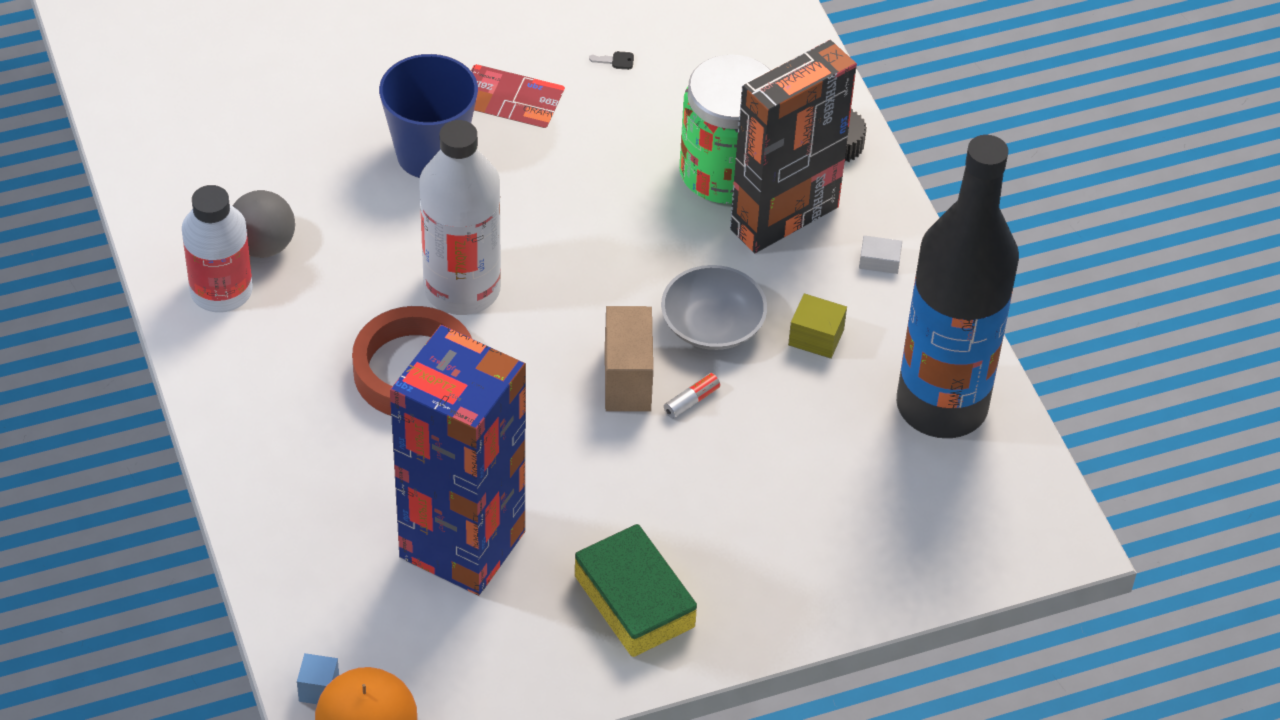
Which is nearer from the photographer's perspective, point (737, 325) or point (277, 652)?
point (277, 652)

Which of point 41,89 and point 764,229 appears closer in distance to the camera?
point 764,229

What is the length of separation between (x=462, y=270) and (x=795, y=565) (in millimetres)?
369

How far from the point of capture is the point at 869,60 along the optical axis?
3845 millimetres

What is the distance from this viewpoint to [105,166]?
2.534 metres

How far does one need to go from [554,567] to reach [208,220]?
0.399m

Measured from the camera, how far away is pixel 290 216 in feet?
8.040

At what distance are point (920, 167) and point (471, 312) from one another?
139.3 cm

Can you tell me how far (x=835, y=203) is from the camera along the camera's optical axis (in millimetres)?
2522

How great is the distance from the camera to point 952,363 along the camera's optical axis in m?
2.302

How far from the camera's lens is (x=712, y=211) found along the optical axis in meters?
2.523

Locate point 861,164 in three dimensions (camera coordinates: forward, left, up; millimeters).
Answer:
(2563, -193, 170)

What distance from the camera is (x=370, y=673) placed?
7.030 feet

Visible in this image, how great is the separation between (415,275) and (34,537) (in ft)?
3.376

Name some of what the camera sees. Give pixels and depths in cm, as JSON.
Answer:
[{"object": "battery", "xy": [692, 395], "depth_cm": 238.0}]

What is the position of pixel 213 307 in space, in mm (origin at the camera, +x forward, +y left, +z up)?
(2431, 352, 43)

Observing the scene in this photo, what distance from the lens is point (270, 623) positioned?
2245 millimetres
